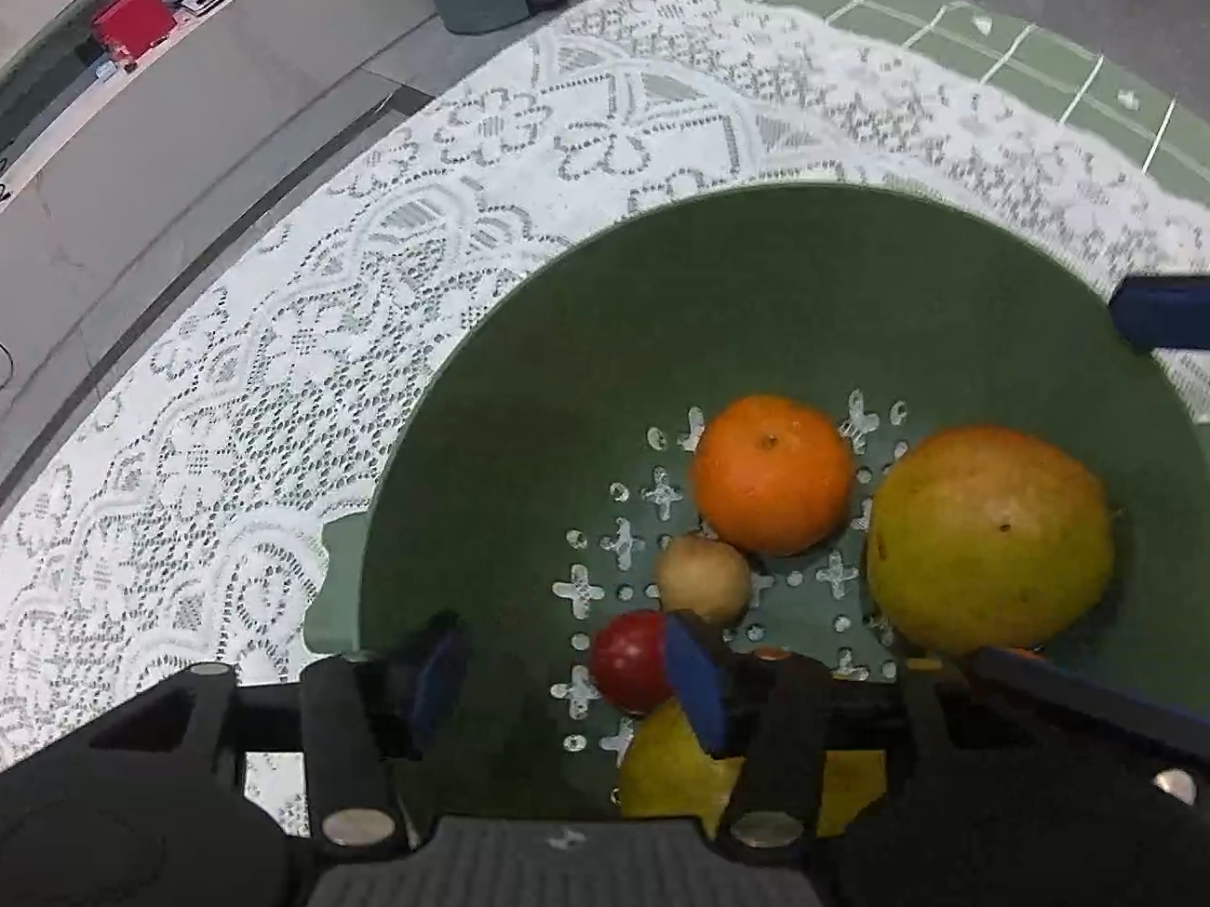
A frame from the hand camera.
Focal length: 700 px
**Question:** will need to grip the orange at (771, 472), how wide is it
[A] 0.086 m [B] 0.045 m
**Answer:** B

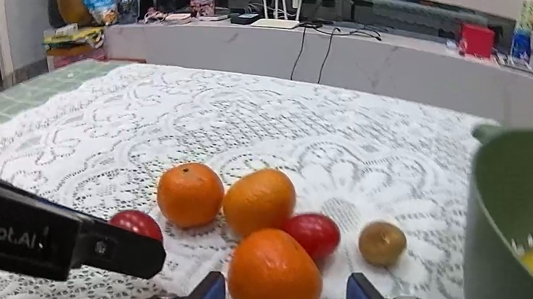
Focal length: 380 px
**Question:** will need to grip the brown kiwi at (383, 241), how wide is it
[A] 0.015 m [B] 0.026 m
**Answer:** B

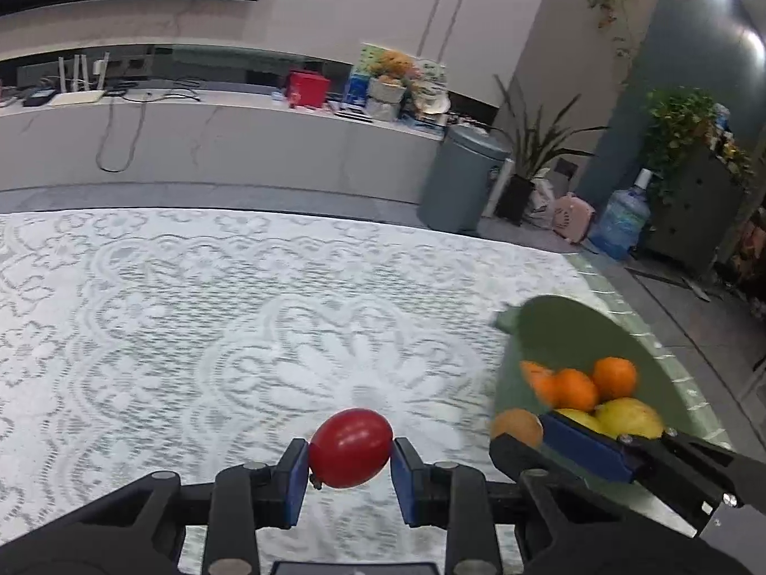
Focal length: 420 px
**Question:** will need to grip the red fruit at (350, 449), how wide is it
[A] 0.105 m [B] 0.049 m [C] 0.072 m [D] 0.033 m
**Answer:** D

